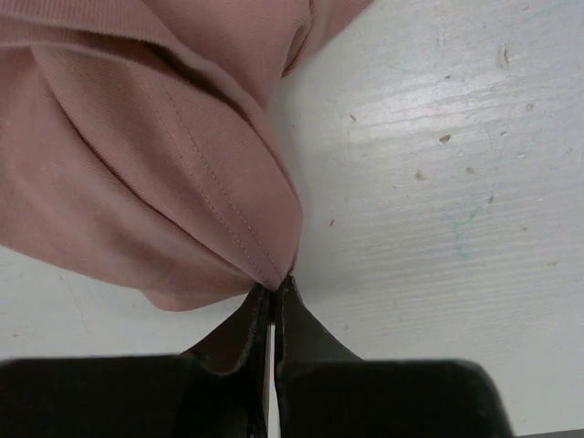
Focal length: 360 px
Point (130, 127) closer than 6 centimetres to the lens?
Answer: No.
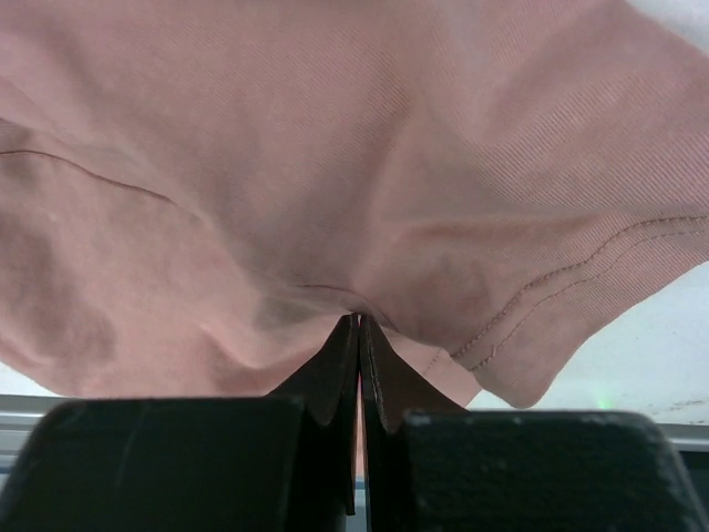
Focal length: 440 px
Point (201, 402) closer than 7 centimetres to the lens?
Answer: Yes.
